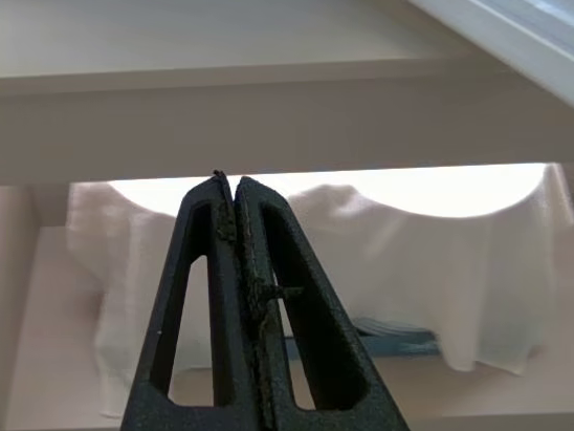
the surface at <40, 323>–the surface at <43, 106> distance (m): 0.51
measured depth of the surface at <13, 402> (m): 0.80
range to the surface at <140, 116> (m): 0.47
depth reading for the surface at <40, 323> (m): 0.88
distance camera to the surface at <163, 176> (m): 0.51
the surface at <13, 402>–the surface at <140, 116> distance (m): 0.50
range to the surface at <43, 106> (m): 0.45
